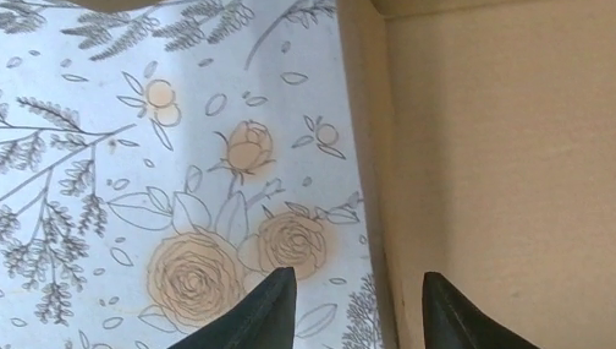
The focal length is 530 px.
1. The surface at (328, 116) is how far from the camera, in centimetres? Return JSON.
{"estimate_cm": 19.4}
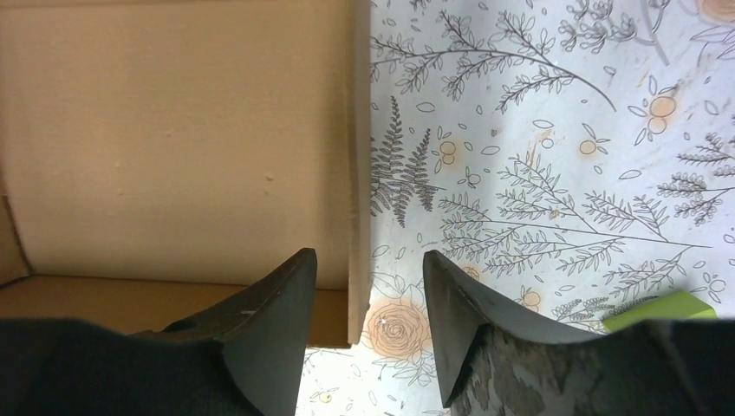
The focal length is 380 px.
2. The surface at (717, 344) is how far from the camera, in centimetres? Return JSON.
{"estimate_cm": 3.2}
